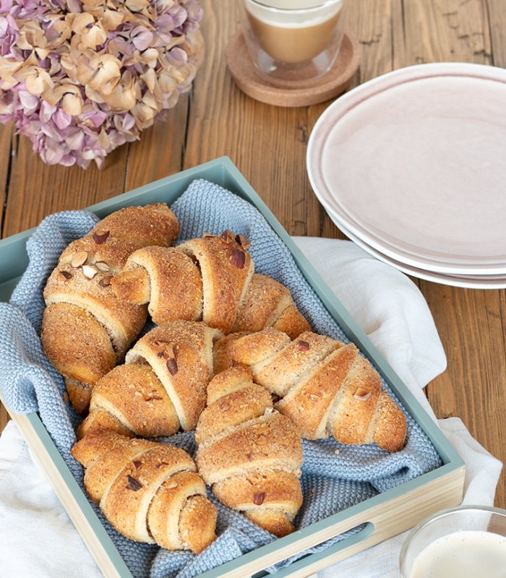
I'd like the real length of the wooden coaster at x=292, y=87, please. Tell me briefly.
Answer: Somewhere around 9.3 cm.
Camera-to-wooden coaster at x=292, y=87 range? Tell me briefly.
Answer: Roughly 111.2 cm from the viewpoint.
